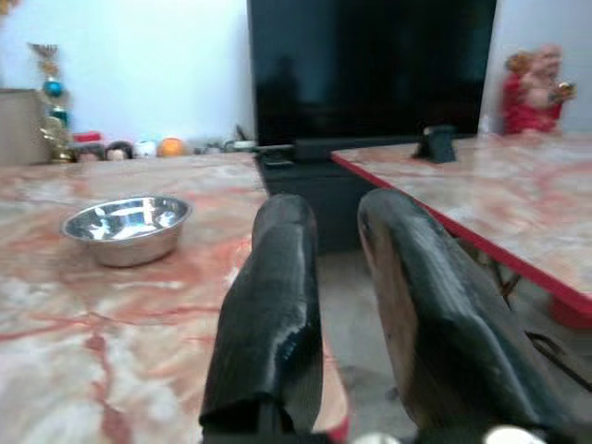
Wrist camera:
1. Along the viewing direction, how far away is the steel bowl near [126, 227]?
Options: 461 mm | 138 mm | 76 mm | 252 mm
461 mm
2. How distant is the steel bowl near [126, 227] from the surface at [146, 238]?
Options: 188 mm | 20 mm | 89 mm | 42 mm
89 mm
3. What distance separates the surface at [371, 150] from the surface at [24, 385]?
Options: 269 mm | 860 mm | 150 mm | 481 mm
860 mm
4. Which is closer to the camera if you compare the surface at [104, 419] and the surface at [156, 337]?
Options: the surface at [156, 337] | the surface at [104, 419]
the surface at [104, 419]
